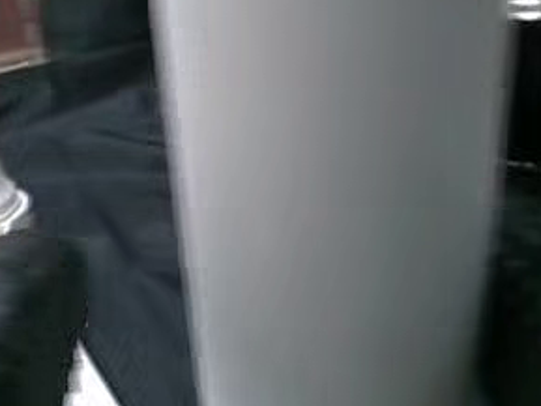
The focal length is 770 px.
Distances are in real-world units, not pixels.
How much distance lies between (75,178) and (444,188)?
0.46 meters

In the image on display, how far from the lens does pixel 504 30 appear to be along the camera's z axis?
74 mm

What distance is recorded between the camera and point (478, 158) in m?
0.07

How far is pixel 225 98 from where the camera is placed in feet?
0.24

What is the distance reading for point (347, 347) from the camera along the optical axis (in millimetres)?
79

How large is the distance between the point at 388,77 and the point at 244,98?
0.043 ft

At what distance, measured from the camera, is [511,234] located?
3.41 inches

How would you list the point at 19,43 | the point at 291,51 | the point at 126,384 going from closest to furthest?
1. the point at 291,51
2. the point at 126,384
3. the point at 19,43

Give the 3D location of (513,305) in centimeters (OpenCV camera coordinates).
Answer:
(2.5, 1.0, 8.0)

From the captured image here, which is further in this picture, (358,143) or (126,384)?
(126,384)

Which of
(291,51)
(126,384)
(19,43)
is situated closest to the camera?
(291,51)

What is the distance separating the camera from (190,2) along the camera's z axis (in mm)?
70

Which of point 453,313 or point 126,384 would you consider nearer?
point 453,313

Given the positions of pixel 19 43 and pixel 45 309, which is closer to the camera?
pixel 45 309

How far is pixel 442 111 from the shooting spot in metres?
0.07

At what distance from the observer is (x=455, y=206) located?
0.08 meters

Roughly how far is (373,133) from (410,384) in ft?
0.09

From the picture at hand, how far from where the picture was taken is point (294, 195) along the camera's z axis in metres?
0.07

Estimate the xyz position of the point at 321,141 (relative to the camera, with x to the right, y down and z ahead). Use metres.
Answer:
(0.005, -0.006, 0.070)

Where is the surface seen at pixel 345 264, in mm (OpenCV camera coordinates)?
(7, 6, 75)

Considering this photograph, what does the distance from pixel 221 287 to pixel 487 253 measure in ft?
0.09
